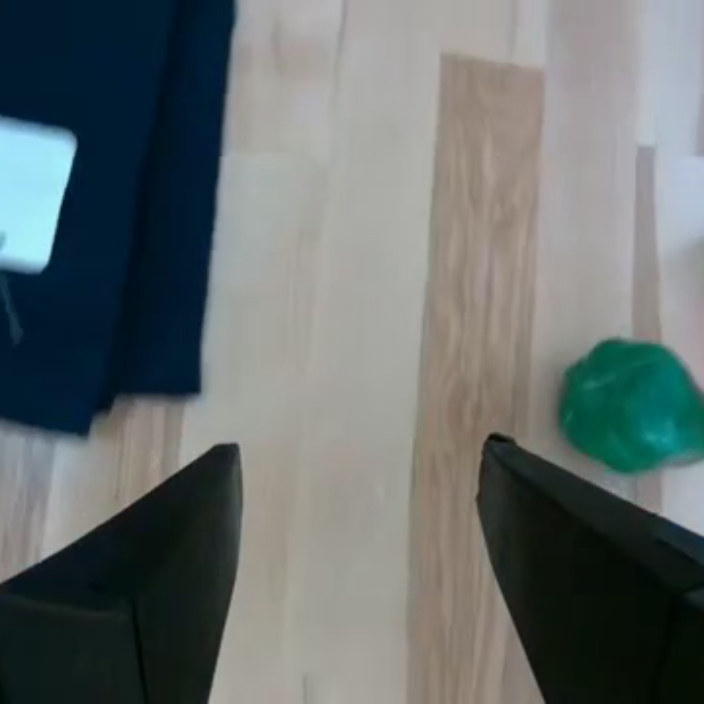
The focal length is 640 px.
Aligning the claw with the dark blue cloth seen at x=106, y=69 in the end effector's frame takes 0.081m left and 0.077m up.
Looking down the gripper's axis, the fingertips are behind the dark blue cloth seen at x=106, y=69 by 0.159m.
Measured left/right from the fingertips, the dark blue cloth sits 0.081m left.
